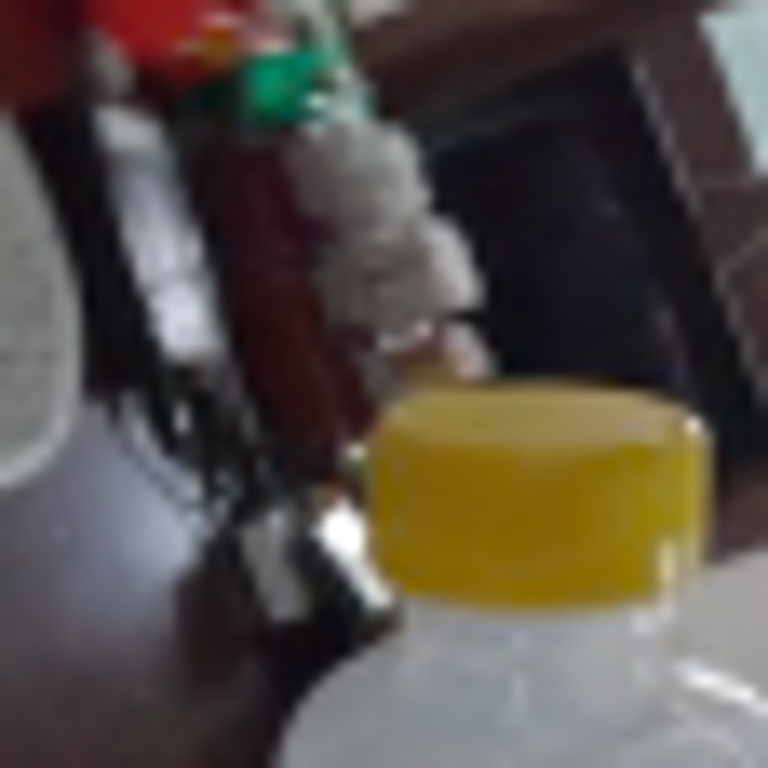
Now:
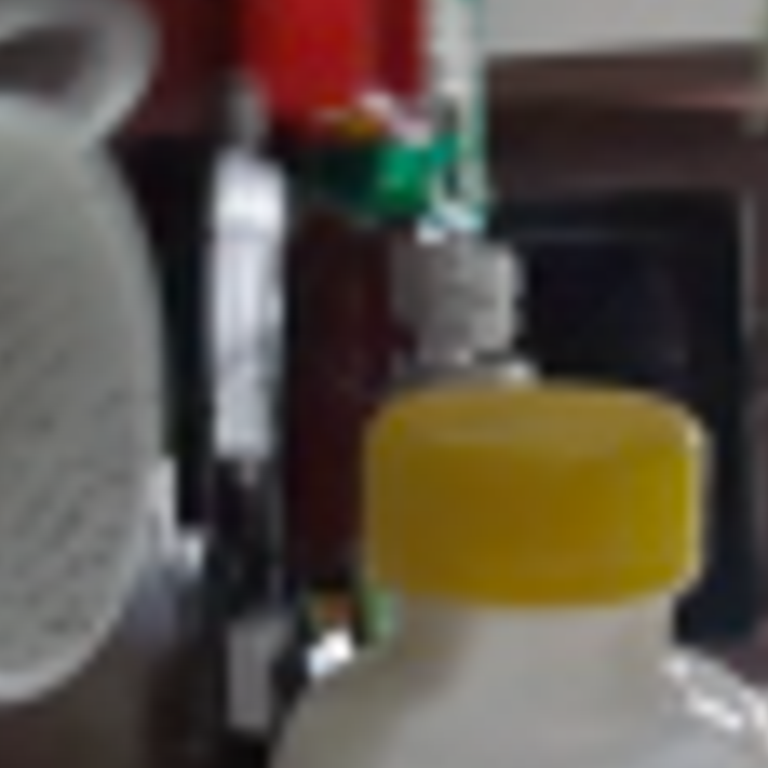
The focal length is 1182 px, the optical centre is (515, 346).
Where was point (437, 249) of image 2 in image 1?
[327, 141]
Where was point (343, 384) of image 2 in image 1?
[274, 275]
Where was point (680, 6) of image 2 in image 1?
out of view
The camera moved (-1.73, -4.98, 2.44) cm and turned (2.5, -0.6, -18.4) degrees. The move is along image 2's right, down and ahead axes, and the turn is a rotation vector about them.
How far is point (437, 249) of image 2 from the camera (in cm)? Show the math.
In image 1: (327, 141)
Lens distortion: small
Without the rotation = (327, 141) rotated by (-2.5, 0.6, 18.4) degrees = (406, 147)
Disparity in y = 147 - 249 = -102 px
Pixels from centre = 147 - 346 = -199 px
Depth = (focal length · move down - pixels from centre · move ahead) / disparity = (1182 · (-4.98) - (-199) · 2.44) / (-102) = (-5886.36 - (-485.56)) / (-102) = -5400.8 / (-102) = 52.9 cm
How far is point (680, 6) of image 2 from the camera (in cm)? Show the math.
In image 1: out of view, so can't triangulate
Depth ≈ 335.7 cm
